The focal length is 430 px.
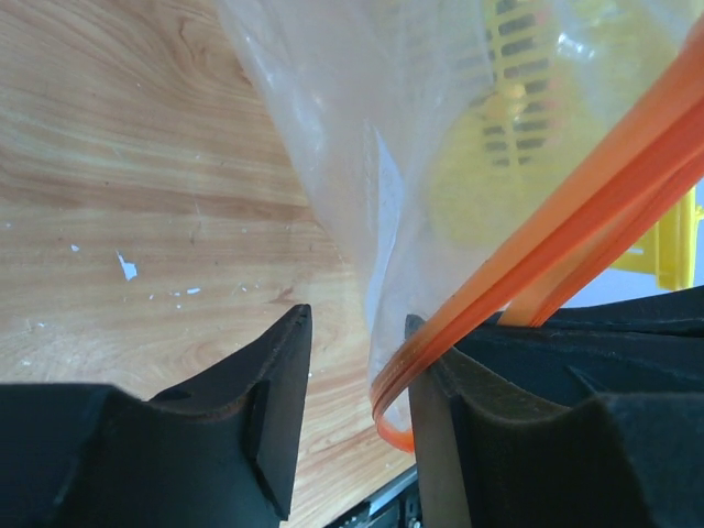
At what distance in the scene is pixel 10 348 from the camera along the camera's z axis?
19.6cm

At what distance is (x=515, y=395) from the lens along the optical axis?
3.12 inches

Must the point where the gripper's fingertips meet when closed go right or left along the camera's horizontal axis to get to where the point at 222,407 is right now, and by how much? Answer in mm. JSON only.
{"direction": "left", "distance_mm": 20}

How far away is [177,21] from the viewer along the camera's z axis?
0.829ft

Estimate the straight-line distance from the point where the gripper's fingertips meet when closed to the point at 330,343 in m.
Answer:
0.225

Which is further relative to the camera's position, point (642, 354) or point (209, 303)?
point (209, 303)

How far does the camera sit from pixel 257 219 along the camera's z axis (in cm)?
30.4

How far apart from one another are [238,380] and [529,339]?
8.9 centimetres

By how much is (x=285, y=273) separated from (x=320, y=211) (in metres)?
0.062

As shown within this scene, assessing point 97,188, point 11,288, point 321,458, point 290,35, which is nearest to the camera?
point 11,288

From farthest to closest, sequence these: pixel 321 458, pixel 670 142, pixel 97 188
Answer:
pixel 321 458 → pixel 97 188 → pixel 670 142

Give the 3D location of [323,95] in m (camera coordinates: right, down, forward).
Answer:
(-0.028, -0.137, 0.341)

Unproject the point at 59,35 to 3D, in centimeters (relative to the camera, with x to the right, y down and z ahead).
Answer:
(-14.6, -11.3, 20.7)

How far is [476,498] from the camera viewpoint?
0.210 ft

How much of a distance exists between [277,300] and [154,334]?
0.094m

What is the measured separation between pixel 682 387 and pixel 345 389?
0.975 feet

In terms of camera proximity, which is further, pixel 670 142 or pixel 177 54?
pixel 177 54

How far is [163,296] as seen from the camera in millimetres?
252

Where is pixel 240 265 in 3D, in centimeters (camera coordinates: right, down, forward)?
(-8.1, -0.2, 29.3)

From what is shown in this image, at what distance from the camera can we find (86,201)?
218 millimetres

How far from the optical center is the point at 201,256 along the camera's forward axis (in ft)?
0.888

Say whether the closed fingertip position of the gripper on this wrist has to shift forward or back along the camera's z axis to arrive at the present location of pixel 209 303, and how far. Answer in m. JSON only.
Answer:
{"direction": "forward", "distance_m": 0.127}

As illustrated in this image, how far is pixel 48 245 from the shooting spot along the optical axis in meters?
0.207

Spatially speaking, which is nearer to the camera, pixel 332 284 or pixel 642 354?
pixel 642 354

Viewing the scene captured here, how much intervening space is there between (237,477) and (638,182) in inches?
3.14

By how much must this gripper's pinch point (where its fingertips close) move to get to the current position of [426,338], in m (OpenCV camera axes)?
(0.018, 0.000, -0.037)

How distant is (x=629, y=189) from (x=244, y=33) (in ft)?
0.951
